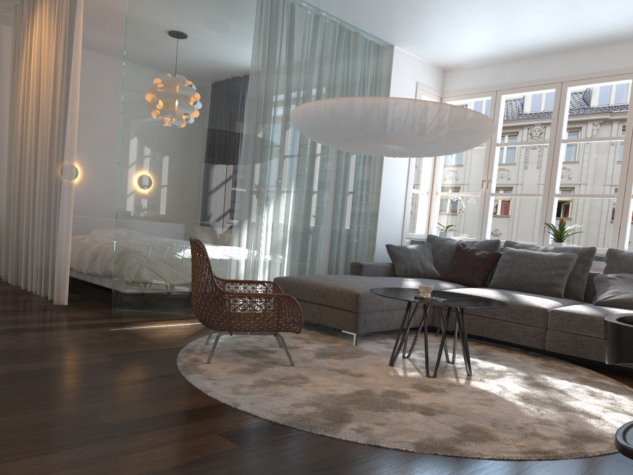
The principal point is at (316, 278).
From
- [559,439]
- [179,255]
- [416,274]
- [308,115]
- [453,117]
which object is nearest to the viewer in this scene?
[559,439]

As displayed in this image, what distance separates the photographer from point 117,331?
151 inches

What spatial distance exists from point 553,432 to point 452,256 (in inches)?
124

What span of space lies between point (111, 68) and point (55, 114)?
8.46 feet

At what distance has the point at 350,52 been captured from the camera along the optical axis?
17.1 ft

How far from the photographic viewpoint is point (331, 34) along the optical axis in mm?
5022

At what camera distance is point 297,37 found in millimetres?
4741

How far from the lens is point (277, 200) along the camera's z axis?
4810mm

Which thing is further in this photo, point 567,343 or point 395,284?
point 395,284

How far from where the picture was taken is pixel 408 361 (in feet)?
11.9

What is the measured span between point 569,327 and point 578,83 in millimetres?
2739

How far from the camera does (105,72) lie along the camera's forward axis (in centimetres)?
687

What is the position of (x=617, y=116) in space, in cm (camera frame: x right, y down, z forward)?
(3005, -1615, 5452)

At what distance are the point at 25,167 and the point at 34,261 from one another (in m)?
0.97

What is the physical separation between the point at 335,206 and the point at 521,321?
2.09 metres

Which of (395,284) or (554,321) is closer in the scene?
(554,321)

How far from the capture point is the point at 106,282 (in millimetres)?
4916

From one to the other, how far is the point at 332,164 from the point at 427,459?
12.0 feet

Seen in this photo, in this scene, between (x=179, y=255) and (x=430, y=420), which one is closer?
(x=430, y=420)

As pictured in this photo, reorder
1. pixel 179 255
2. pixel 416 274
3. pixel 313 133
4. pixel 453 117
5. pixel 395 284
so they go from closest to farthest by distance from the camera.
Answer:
pixel 453 117 → pixel 313 133 → pixel 179 255 → pixel 395 284 → pixel 416 274

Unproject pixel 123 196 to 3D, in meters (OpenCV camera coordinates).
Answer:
(-1.35, -0.57, 3.82)

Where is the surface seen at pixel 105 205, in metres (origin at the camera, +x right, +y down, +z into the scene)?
(-2.73, -0.94, 7.07)

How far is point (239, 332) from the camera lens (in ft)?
10.4
